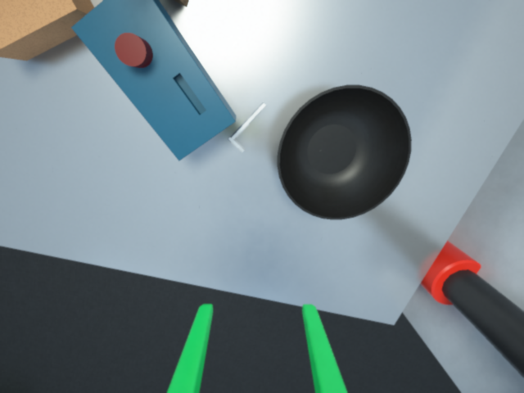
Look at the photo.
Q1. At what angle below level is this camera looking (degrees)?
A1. Roughly 68°

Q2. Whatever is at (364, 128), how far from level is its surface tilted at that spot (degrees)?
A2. Roughly 38°

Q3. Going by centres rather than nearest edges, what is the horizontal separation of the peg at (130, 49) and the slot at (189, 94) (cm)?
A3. Roughly 5.5 cm

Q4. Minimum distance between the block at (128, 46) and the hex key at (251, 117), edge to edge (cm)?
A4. Roughly 1.2 cm

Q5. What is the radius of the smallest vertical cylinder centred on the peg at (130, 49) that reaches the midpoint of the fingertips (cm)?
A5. Roughly 14.6 cm

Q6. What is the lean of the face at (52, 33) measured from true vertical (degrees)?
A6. Roughly 0°

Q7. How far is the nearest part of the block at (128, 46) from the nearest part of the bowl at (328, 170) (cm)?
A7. Roughly 5.3 cm

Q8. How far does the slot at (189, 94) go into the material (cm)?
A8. Roughly 1.1 cm

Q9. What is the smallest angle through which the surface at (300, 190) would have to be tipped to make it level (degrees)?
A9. Roughly 55°

